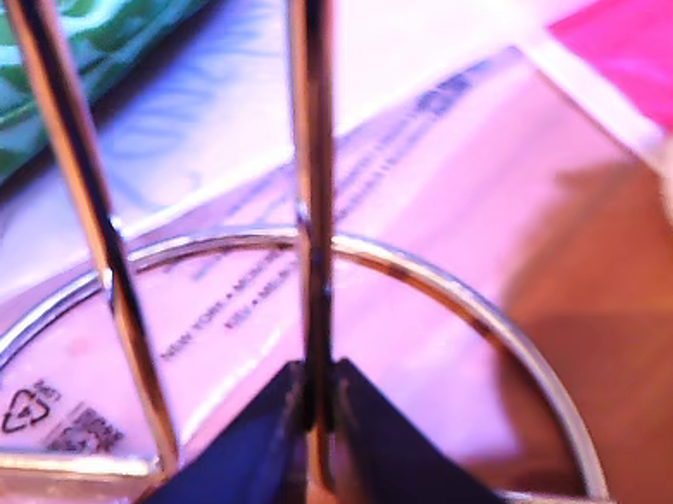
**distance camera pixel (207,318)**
about 18.0 centimetres

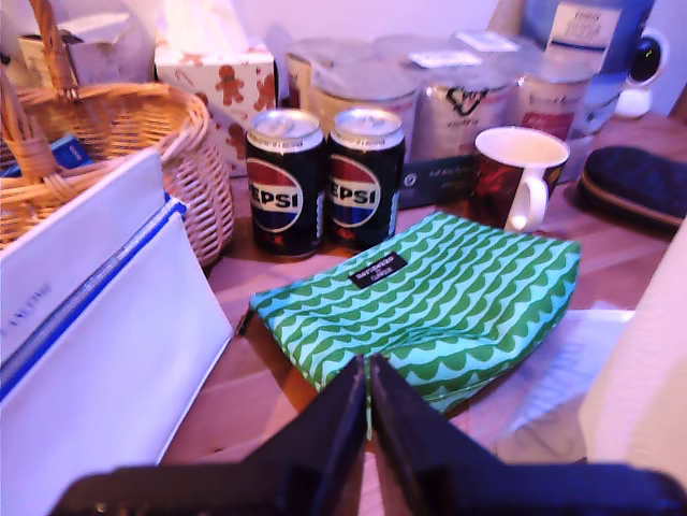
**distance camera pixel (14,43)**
about 40.8 centimetres

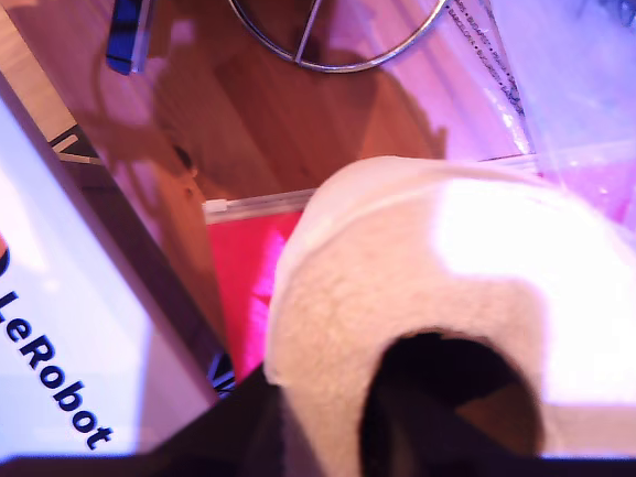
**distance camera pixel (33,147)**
about 30.5 centimetres

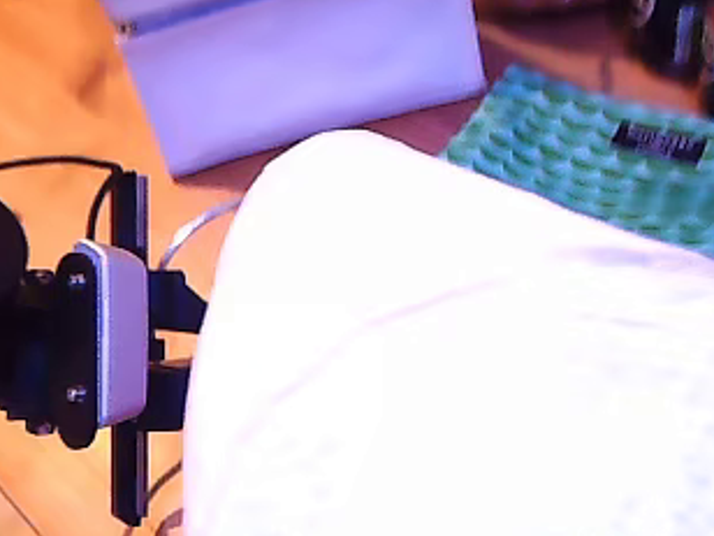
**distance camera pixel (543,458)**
about 9.1 centimetres

